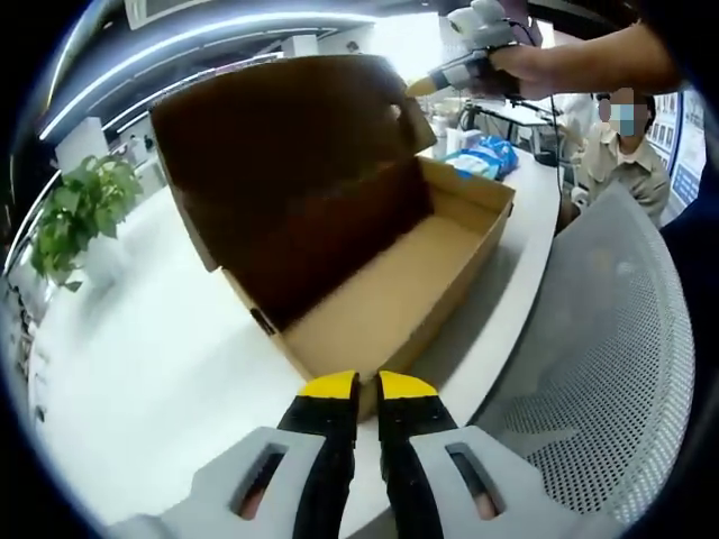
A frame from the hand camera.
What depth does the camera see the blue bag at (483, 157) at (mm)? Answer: roughly 451 millimetres
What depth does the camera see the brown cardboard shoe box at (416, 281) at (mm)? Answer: roughly 267 millimetres
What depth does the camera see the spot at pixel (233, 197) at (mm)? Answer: roughly 179 millimetres
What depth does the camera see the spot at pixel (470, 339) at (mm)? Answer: roughly 213 millimetres
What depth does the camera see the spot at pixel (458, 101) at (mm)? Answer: roughly 1843 millimetres
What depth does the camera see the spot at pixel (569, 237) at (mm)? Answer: roughly 273 millimetres
